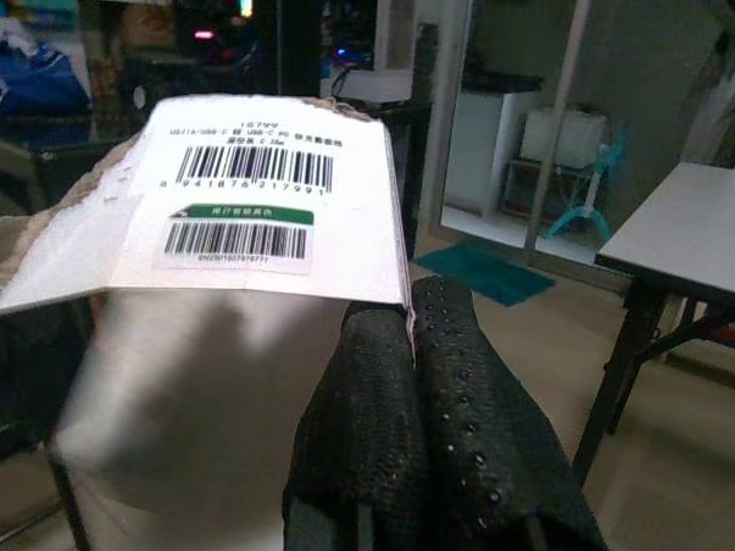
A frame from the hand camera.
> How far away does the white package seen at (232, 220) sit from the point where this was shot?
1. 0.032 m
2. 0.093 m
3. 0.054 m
2
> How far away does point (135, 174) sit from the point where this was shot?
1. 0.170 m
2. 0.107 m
2
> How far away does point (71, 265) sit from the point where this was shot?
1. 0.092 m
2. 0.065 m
1
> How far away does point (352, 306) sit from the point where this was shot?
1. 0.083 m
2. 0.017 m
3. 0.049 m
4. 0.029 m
1
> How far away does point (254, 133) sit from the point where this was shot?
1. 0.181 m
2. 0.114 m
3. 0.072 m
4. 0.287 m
2
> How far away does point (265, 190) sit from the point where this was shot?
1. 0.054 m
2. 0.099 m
2
